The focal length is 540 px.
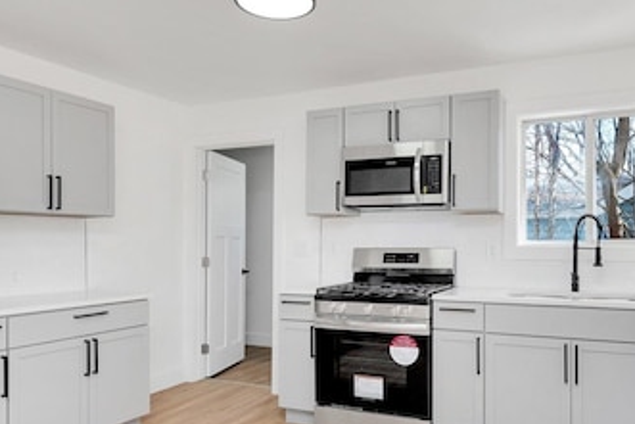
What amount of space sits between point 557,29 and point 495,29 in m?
0.34

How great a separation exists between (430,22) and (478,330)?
5.65ft

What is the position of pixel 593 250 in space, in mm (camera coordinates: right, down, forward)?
(1714, 242, 3205)

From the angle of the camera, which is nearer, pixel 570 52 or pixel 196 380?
pixel 570 52

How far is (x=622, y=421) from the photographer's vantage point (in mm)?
2602

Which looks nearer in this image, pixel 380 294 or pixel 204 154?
pixel 380 294

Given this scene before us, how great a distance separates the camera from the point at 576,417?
2.72 metres

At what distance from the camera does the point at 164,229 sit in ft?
15.0

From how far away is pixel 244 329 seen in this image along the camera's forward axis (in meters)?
5.83

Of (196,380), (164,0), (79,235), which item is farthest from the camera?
(196,380)

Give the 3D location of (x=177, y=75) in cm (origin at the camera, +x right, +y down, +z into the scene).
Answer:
(-96, -95, 397)

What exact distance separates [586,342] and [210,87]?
313 cm

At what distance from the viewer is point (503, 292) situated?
3.26 m

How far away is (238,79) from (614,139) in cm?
259

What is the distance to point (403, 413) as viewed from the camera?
10.3 ft

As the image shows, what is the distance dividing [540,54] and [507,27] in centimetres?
54

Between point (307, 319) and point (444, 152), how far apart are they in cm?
140

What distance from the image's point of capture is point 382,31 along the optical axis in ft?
10.0

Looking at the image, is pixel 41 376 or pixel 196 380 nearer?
pixel 41 376

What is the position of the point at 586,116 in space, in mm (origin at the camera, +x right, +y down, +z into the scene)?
(1736, -610, 3379)

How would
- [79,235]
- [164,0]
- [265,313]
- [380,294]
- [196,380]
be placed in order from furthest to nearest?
1. [265,313]
2. [196,380]
3. [79,235]
4. [380,294]
5. [164,0]

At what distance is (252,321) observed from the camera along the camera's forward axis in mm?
6306

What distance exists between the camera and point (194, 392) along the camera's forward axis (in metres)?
4.37
